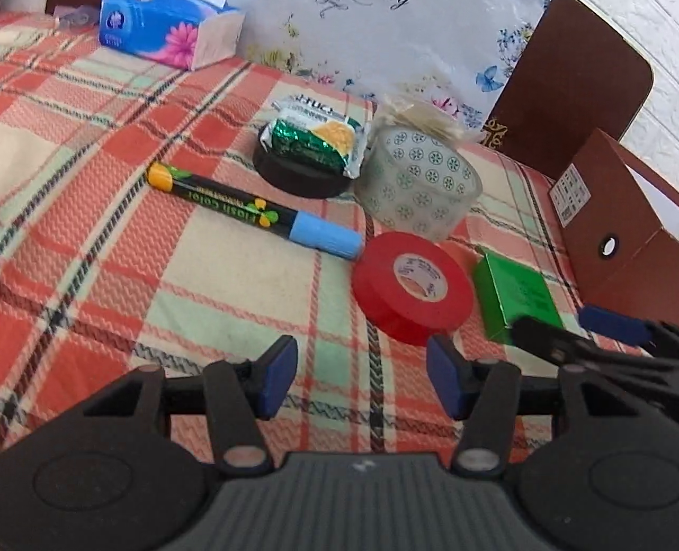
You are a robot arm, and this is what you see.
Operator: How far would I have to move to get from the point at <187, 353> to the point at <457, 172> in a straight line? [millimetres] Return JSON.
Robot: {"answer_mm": 233}
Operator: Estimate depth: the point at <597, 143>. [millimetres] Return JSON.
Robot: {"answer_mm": 345}
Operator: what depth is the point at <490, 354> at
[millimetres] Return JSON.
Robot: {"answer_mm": 229}
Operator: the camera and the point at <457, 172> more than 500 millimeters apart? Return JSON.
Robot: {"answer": false}
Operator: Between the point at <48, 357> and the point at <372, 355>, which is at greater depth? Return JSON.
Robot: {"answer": "point at <372, 355>"}
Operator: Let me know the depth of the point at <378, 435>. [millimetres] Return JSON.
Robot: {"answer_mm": 168}
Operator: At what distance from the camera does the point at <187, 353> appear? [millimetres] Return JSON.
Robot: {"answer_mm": 163}
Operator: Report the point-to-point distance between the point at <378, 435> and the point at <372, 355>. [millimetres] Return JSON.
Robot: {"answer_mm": 44}
